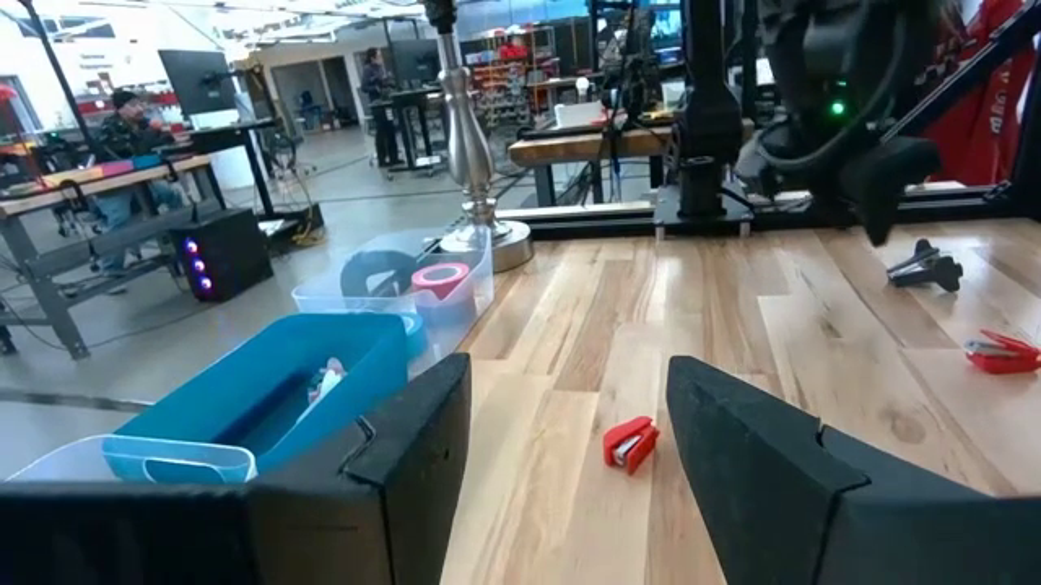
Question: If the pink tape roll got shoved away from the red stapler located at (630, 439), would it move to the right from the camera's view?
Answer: no

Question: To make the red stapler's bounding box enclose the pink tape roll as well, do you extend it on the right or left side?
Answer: left

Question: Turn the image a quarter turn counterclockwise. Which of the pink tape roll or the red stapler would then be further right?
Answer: the red stapler

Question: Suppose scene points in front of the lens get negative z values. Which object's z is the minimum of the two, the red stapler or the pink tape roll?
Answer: the pink tape roll

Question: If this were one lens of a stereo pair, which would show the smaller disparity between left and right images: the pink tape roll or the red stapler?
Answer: the pink tape roll

